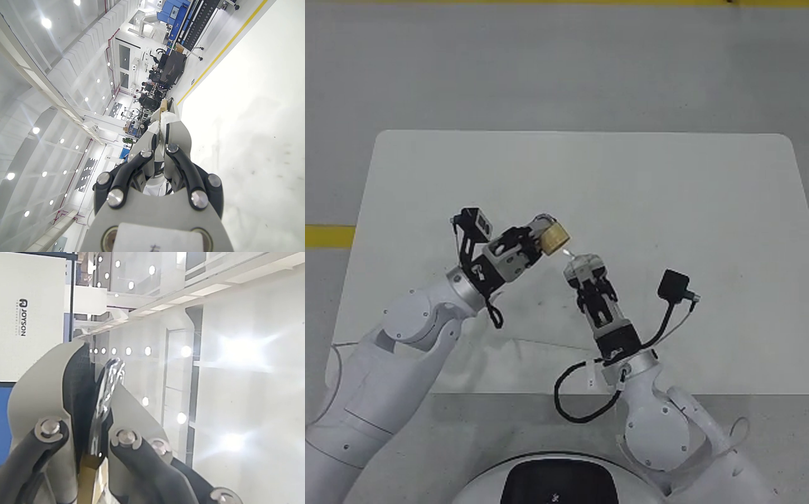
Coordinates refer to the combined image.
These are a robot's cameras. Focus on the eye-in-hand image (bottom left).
Can you tell me whether the surface at 139,363 or the steel shackle at 107,384 is closer to the camera? Reply in plain English.
Measured from the camera, the closer of the surface at 139,363 and the steel shackle at 107,384 is the steel shackle at 107,384.
Does the surface at 237,311 lie farther from the camera than the surface at 171,357? Write 1 for yes and 0 for no.
0
The surface at 223,395 — depth in m? Reply in plain English.
The surface at 223,395 appears at a camera distance of 5.72 m.
Tell me the distance from the camera to the surface at 107,257. Measure in m. Reply in plain English.
The distance between the camera and the surface at 107,257 comes out to 7.27 m.
does the surface at 24,362 sit closer to the lens than the surface at 220,444 does
Write 1 for yes and 0 for no.
1
what's the real distance the steel shackle at 107,384 to the surface at 139,363
Measure in m. Reply in plain English.
A string stretched from the steel shackle at 107,384 to the surface at 139,363 would measure 6.92 m.
